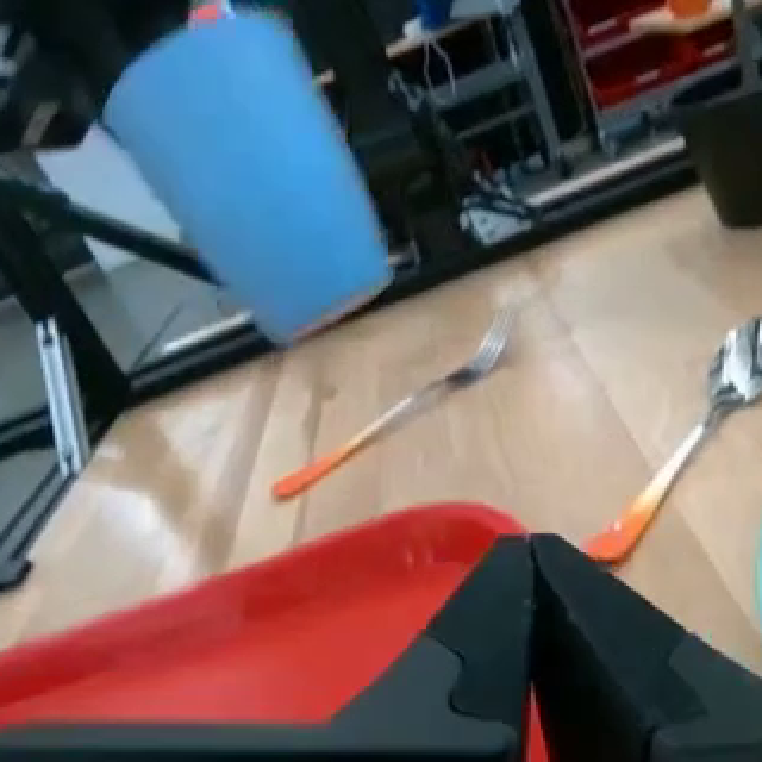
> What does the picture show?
A fork and a spoon with orange handles lie on a wooden table near a red tray, with a blue cup-like object above and a black gripper in front.
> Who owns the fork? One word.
Unknown
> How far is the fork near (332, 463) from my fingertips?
38.2 centimetres.
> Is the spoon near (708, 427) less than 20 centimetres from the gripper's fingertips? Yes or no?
no
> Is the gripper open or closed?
The gripper looks closed.
